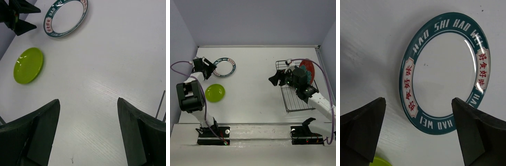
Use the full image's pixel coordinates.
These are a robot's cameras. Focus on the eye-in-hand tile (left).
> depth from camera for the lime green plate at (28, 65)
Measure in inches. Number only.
21.4
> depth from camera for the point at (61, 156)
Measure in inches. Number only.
14.4
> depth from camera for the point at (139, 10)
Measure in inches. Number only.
15.2
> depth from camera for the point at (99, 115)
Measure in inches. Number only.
13.7
